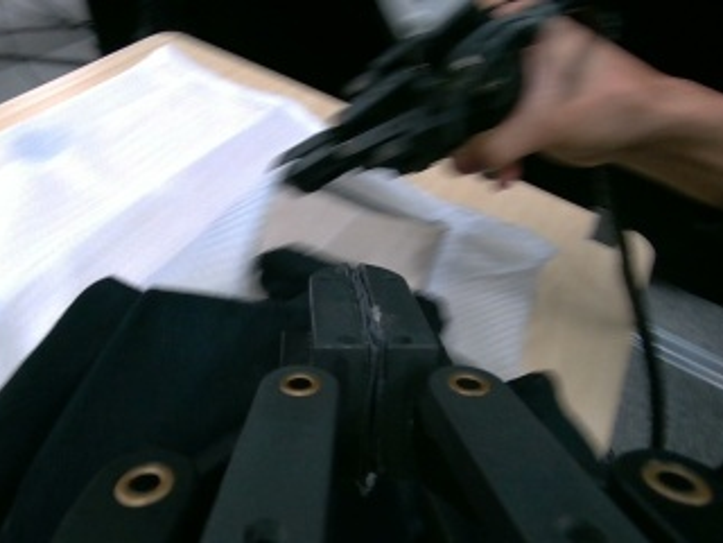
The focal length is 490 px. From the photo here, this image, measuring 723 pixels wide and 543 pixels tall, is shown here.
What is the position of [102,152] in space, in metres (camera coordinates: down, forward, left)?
(-0.109, 0.430, 0.239)

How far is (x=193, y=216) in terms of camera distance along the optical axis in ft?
1.303

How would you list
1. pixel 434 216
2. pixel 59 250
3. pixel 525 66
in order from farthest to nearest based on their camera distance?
pixel 434 216 > pixel 59 250 > pixel 525 66

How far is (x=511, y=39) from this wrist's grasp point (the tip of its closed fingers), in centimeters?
17.7

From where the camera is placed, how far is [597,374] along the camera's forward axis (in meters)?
0.374

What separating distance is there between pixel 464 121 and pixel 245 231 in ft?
0.708

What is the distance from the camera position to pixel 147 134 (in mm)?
460

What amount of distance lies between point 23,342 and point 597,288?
17.18 inches

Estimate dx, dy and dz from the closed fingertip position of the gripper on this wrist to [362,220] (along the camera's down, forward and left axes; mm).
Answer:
(-51, 313, -1)

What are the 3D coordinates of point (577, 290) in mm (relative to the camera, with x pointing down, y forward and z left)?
(16, 427, -178)

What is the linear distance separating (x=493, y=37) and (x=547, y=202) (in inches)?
11.58

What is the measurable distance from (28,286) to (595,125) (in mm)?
359

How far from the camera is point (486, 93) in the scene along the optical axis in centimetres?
23.6

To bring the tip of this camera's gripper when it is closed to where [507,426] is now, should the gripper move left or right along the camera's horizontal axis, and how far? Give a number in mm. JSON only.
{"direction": "right", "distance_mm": 20}

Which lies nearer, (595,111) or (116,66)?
(595,111)

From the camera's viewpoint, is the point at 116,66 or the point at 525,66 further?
the point at 116,66

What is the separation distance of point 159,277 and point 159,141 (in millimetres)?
174

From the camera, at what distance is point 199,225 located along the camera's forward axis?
393 millimetres

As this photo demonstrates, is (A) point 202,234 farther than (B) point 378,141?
Yes

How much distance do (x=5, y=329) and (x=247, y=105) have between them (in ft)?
1.087

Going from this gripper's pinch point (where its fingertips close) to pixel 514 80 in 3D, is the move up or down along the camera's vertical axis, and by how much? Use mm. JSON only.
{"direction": "up", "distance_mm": 97}

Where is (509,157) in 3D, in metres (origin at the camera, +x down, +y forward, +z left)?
(-0.057, 0.252, -0.073)

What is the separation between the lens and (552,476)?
56mm

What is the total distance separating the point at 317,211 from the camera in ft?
1.405

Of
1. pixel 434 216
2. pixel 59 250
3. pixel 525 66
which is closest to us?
pixel 525 66

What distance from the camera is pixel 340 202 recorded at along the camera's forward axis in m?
0.439

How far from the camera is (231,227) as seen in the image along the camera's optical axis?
1.302ft
